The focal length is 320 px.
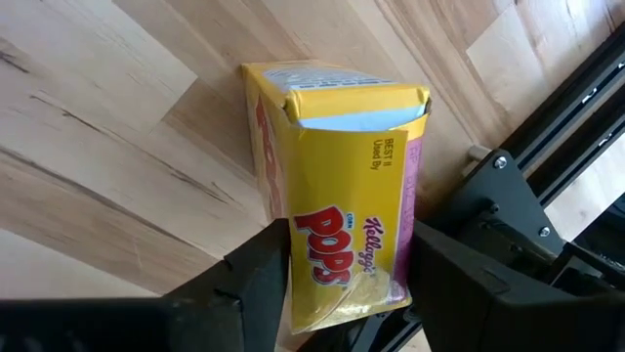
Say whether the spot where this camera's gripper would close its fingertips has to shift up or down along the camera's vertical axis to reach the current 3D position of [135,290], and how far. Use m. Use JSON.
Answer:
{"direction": "down", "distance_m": 0.058}

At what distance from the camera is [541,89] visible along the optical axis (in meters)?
0.252

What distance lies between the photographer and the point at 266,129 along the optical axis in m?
0.115

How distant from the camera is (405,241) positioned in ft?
0.296

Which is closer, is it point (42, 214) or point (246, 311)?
point (246, 311)

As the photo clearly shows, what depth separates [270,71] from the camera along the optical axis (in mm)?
136

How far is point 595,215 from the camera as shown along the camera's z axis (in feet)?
1.126

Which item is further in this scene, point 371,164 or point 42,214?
point 42,214

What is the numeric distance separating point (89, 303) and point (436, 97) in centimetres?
22.9

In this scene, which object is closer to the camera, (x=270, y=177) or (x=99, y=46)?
(x=270, y=177)

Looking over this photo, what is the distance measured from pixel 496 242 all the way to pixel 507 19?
0.505 feet

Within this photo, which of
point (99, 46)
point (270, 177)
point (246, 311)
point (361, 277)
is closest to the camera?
point (246, 311)

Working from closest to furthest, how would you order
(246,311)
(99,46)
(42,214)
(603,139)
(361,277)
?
(246,311), (361,277), (99,46), (42,214), (603,139)

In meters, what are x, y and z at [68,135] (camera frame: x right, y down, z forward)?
(-0.130, -0.021, 0.162)

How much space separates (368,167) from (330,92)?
20 millimetres

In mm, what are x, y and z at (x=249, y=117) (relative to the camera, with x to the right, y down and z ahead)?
(-39, -34, 180)

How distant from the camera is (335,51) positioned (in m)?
0.189

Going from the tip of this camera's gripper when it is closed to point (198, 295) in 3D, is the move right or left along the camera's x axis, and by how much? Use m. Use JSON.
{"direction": "left", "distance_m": 0.033}

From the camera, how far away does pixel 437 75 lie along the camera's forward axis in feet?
0.714

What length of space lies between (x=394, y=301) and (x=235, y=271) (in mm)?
54

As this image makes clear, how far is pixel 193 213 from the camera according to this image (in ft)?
0.660

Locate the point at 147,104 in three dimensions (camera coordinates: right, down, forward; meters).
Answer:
(-0.092, -0.039, 0.169)

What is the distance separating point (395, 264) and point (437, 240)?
0.047 ft

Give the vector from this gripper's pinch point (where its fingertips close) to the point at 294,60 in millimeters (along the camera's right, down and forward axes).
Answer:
(-25, -86, 74)

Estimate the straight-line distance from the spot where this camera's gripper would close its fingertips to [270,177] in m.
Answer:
0.038

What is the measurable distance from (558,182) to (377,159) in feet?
0.910

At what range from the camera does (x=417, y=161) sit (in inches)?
3.27
